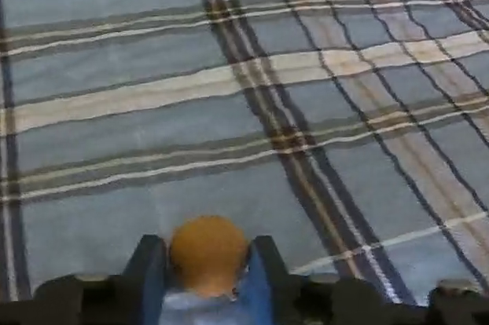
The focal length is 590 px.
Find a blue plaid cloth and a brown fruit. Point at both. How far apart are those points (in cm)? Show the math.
Blue plaid cloth: pixel (416, 94), depth ≈ 22.9 cm
Brown fruit: pixel (207, 250), depth ≈ 14.3 cm
Gap across the image ≈ 9.5 cm
Depth gap = 22.9 - 14.3 = 8.6 cm
Total distance = √(gap across the image² + depth gap²) = √(9.5² + 8.6²) = 12.8 cm
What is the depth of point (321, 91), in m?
0.230
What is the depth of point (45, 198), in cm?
18.9
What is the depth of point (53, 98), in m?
0.226
